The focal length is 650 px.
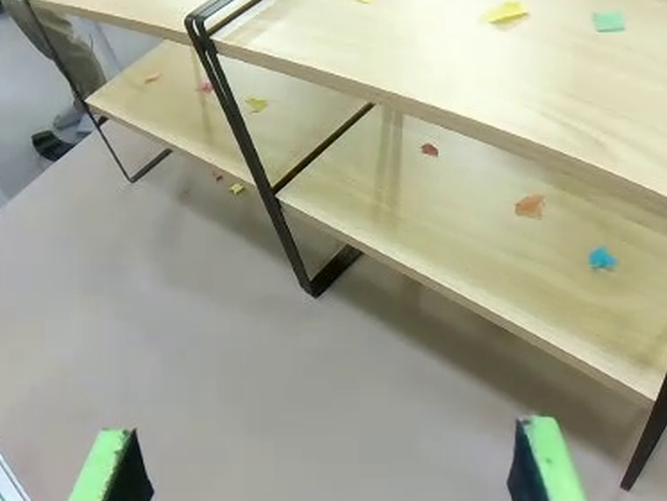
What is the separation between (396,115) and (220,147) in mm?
194

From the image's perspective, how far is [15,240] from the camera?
95.1 centimetres

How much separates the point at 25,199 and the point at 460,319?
765 millimetres

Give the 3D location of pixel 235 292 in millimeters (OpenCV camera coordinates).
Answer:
(-118, 50, 767)

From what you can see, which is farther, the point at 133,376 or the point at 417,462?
the point at 133,376

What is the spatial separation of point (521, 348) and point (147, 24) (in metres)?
0.477

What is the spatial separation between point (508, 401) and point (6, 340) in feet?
2.156

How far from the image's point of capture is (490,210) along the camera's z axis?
21.49 inches

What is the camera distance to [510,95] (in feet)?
1.177

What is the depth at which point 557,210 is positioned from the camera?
1.740 feet

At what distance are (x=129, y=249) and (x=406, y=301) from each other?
40.2 centimetres

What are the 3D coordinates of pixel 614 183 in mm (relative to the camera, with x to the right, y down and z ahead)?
(144, -35, 310)

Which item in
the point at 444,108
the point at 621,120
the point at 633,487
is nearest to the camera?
the point at 621,120

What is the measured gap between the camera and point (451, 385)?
0.621 meters

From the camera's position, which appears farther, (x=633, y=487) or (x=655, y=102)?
(x=633, y=487)

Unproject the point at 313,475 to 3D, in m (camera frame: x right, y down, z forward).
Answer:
(-0.018, 0.214, 0.592)

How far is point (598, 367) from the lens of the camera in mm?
428

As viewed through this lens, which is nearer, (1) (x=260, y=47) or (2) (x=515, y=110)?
(2) (x=515, y=110)

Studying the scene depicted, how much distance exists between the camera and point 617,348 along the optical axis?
1.421 feet

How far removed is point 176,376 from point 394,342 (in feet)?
0.815

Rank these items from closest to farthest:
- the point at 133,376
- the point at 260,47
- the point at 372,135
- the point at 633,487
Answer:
the point at 260,47, the point at 633,487, the point at 372,135, the point at 133,376

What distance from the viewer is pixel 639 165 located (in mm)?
303

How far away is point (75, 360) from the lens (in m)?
0.756
